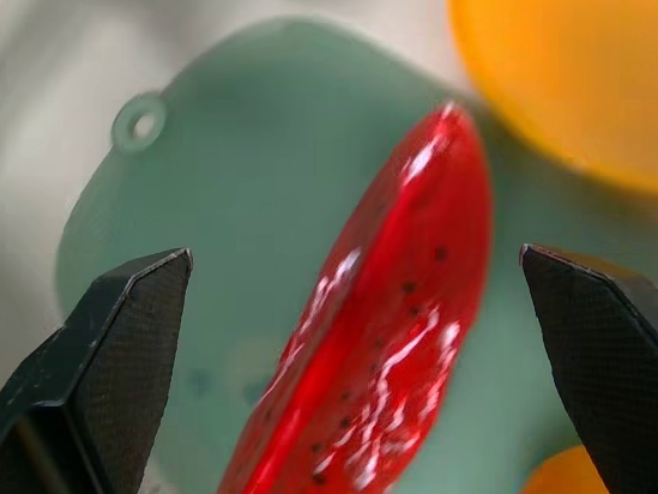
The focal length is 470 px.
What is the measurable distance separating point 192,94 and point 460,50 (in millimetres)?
142

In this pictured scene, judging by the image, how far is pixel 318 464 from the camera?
0.449 feet

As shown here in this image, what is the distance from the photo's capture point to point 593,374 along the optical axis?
77 millimetres

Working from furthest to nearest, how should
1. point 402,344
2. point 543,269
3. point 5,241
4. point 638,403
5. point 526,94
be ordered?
point 5,241
point 526,94
point 402,344
point 543,269
point 638,403

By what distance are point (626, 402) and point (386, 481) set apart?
4.63 inches

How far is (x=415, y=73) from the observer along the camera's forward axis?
0.23 m

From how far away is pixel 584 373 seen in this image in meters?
0.08

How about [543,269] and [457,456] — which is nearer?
[543,269]

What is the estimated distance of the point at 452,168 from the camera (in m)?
0.14

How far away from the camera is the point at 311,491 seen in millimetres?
137

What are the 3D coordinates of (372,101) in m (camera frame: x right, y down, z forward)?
(0.021, -0.071, 0.228)

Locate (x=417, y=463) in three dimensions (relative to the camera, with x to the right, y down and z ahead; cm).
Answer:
(3.5, 8.7, 19.3)

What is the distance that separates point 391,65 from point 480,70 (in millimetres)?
42

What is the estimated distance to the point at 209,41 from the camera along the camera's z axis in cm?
26.1

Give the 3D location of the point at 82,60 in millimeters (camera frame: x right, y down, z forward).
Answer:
(-154, -116, 282)

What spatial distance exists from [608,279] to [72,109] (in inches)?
11.72

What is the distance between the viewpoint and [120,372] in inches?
2.59

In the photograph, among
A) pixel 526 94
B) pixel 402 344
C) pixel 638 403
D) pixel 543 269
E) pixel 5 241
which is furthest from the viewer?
pixel 5 241

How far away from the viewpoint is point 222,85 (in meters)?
0.25

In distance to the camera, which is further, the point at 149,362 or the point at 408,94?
the point at 408,94

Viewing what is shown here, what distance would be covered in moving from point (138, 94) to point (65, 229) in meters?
0.09

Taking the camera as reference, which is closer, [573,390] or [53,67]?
[573,390]

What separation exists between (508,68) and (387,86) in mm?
54
